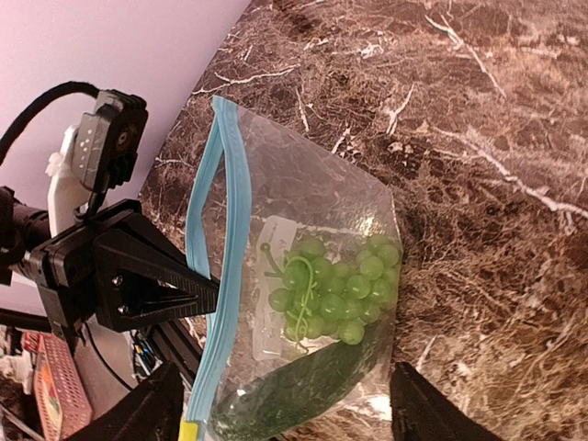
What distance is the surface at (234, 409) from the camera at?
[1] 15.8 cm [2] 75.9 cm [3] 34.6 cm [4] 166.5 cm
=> 1
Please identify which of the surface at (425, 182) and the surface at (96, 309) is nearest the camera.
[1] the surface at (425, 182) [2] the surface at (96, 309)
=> 2
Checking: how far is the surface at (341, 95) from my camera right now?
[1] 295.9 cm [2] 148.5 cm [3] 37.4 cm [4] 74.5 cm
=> 3
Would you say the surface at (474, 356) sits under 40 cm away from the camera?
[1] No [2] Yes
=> 2
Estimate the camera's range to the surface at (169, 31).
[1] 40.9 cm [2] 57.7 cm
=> 2
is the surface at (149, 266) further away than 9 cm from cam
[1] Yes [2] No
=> 1
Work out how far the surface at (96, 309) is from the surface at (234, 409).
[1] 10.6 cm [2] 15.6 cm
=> 1
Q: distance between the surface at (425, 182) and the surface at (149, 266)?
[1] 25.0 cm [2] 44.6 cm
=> 1
